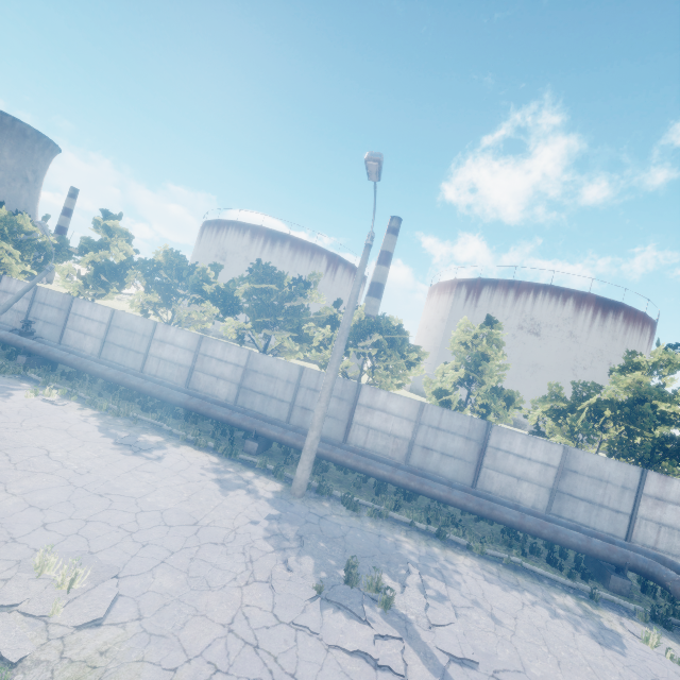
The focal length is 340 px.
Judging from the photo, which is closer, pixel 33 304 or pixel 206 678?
pixel 206 678

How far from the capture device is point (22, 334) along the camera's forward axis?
57.4ft

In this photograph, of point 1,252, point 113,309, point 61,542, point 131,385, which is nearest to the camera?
point 61,542

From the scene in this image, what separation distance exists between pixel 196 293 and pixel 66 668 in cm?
2190

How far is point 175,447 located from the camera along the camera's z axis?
39.5ft

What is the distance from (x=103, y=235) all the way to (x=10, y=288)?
9.17 metres

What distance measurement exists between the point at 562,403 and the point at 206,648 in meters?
16.5

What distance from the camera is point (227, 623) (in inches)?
222

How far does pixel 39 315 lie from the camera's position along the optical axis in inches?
791

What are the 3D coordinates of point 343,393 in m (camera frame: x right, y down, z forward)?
(0.17, 2.50, 15.82)

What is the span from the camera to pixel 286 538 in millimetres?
8500

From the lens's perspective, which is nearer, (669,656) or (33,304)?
(669,656)

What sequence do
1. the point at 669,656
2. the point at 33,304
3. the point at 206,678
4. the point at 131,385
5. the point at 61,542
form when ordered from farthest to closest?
the point at 33,304 > the point at 131,385 > the point at 669,656 > the point at 61,542 > the point at 206,678

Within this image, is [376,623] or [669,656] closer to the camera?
[376,623]

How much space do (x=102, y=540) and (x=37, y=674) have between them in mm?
2680

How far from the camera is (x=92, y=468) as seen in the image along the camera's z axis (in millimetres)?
9180

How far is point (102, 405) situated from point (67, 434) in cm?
292

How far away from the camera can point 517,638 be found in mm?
7281

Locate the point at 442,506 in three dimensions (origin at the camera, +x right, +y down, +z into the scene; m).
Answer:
(4.10, 6.65, 13.59)

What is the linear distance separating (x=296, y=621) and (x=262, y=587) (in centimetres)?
98

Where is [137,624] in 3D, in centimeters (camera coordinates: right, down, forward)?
(-308, 432, 517)

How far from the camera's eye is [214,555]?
23.5 ft

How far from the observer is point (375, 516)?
10.9 metres
